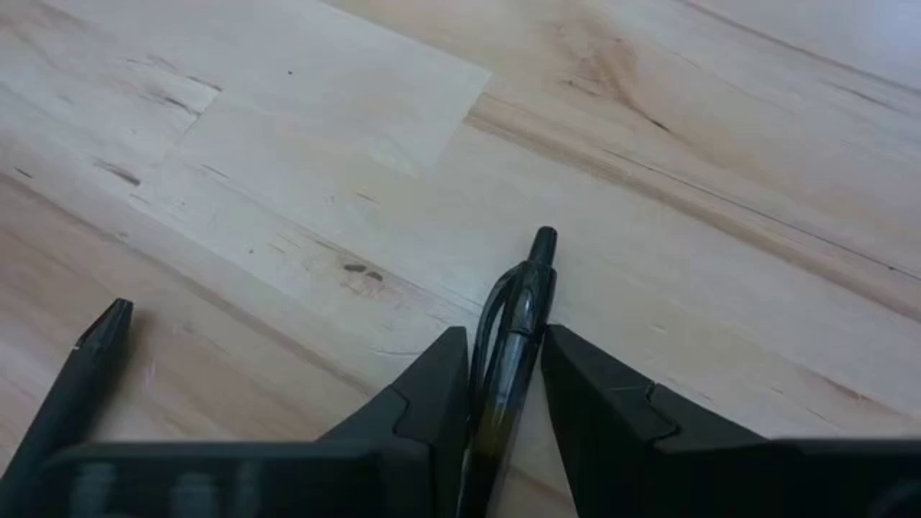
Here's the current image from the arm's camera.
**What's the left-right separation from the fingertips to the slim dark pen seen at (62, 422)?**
Left by 9.9 cm.

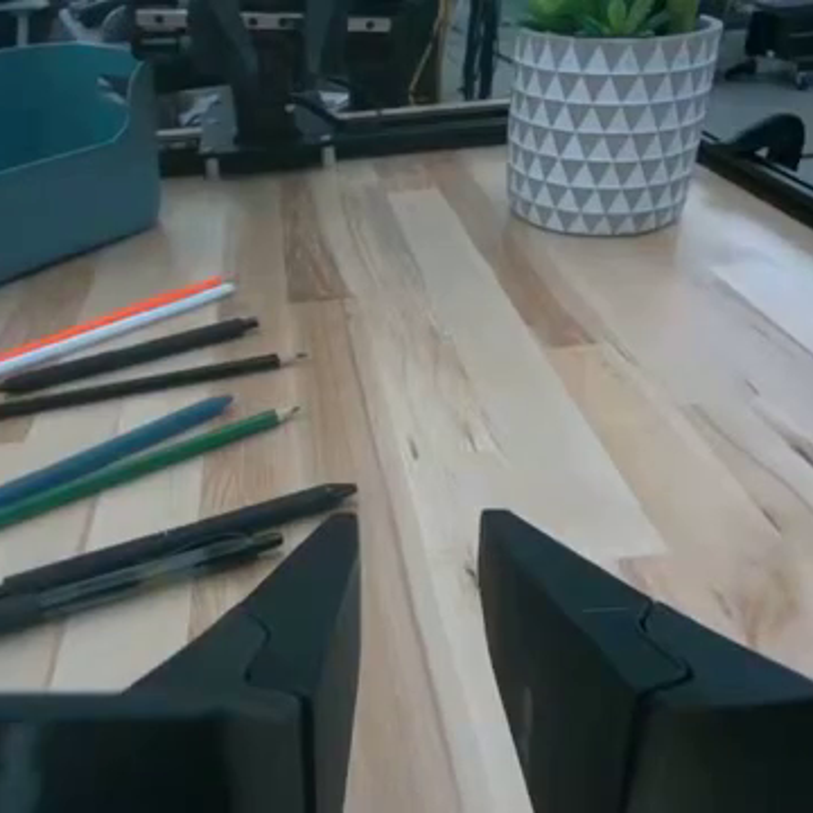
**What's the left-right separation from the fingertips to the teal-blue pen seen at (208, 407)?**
Left by 8.0 cm.

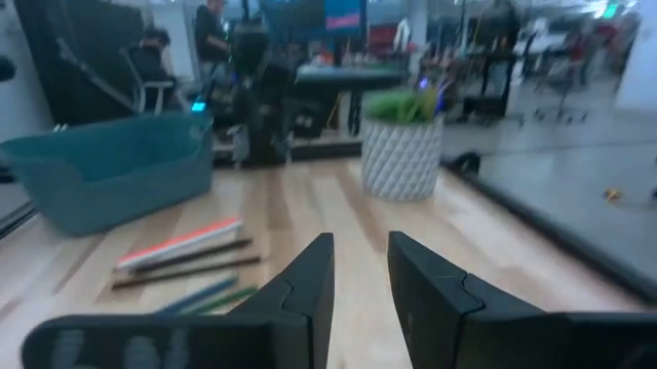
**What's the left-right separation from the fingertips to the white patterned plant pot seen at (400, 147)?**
Right by 9.9 cm.

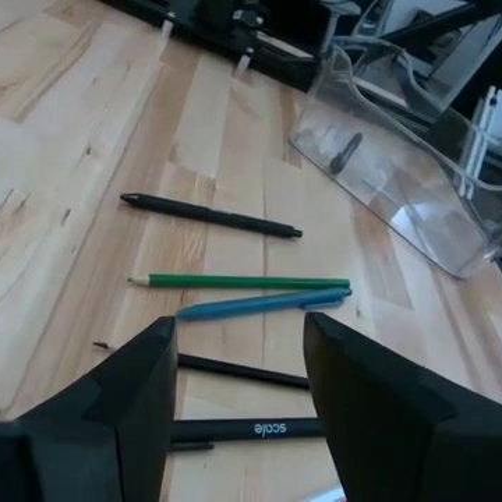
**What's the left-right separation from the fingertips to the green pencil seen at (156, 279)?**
Left by 3.5 cm.

